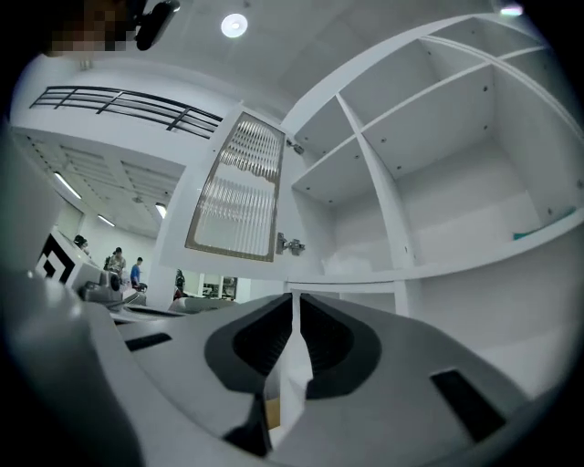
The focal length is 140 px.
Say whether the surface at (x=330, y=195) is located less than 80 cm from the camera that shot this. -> yes
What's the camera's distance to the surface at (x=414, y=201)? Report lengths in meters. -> Maybe 0.343 m.
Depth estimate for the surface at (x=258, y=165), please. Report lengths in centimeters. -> It's 42.7 cm away.
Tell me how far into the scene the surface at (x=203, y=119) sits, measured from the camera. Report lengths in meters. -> That's 1.872 m.
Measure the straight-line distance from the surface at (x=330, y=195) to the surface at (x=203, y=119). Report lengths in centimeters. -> Straight line: 299.2 cm.
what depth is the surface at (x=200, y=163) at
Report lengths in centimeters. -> The surface at (x=200, y=163) sits about 30.9 cm away.
